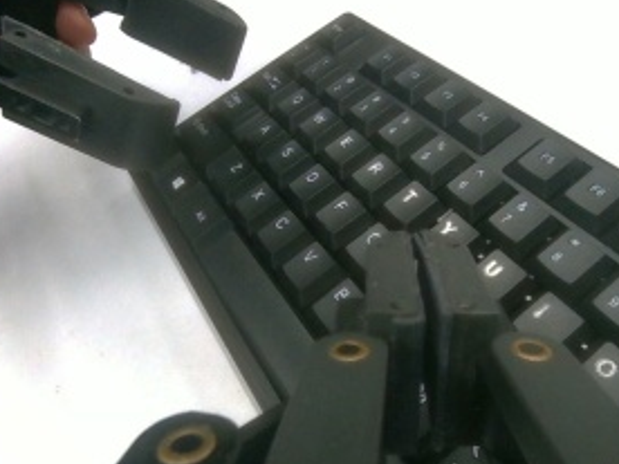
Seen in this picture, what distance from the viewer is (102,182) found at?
24.6 centimetres

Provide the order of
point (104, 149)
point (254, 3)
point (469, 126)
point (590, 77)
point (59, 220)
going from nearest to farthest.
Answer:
point (104, 149)
point (469, 126)
point (590, 77)
point (59, 220)
point (254, 3)

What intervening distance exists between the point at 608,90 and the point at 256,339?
0.165 meters

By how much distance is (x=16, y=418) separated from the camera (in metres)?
0.182

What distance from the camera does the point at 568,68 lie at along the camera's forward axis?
0.642 ft

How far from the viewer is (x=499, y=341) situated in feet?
0.218

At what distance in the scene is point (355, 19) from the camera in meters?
0.229

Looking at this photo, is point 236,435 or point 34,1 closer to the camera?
point 236,435

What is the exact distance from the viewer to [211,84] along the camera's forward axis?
0.267 meters

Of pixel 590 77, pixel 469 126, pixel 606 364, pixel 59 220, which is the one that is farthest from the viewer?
pixel 59 220

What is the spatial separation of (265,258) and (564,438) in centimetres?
12.7

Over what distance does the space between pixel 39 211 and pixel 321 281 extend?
16.4cm

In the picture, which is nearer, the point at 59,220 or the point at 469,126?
the point at 469,126

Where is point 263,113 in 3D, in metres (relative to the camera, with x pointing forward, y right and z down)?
(0.209, -0.019, -0.050)

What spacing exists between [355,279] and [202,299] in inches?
2.11

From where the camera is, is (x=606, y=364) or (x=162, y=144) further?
(x=162, y=144)

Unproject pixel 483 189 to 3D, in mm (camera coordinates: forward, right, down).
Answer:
(147, 54, -13)

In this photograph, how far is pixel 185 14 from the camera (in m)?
0.177

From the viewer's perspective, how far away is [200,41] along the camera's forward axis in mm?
182

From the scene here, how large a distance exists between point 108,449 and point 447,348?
5.34 inches

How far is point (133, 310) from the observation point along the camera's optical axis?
193mm

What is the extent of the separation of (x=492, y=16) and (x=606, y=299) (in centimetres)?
16.9

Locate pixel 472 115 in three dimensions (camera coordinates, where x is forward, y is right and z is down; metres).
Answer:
(0.166, 0.057, -0.041)
